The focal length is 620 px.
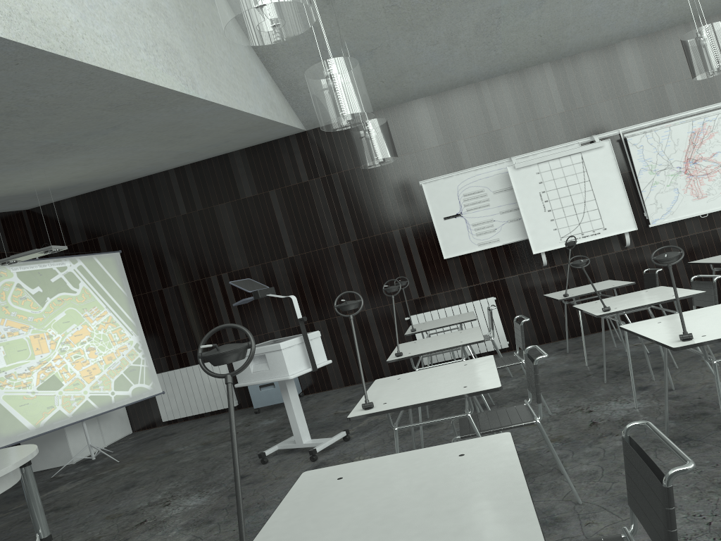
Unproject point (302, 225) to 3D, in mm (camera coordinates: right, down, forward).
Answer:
(-737, -567, 7923)

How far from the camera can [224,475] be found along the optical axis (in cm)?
499

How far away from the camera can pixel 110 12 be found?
326 cm

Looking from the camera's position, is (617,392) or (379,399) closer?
(379,399)

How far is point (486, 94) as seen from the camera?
760 centimetres

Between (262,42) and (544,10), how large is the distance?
502 centimetres

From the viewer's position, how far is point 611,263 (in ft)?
24.1

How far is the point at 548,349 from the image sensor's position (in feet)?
23.2

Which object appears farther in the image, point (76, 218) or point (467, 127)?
point (76, 218)

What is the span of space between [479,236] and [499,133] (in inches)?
50.1

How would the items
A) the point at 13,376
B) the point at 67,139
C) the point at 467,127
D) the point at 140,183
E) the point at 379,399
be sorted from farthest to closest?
the point at 140,183, the point at 467,127, the point at 13,376, the point at 67,139, the point at 379,399

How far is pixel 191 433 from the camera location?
7.23 metres

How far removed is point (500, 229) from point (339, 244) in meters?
1.98

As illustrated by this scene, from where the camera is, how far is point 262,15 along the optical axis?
233 cm

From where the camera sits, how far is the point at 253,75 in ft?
19.7

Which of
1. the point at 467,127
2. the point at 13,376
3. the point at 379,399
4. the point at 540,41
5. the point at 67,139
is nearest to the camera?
the point at 379,399

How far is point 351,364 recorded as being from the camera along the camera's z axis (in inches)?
310

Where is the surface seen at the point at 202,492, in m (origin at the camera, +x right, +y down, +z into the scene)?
(-1.17, 1.65, 4.64)

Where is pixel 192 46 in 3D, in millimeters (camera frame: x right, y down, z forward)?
(-1191, -1585, 4428)

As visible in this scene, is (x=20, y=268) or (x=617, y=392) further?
(x=20, y=268)

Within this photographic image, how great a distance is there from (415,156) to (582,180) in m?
1.98

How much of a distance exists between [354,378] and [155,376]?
7.96 feet

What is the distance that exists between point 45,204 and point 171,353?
2.68 metres
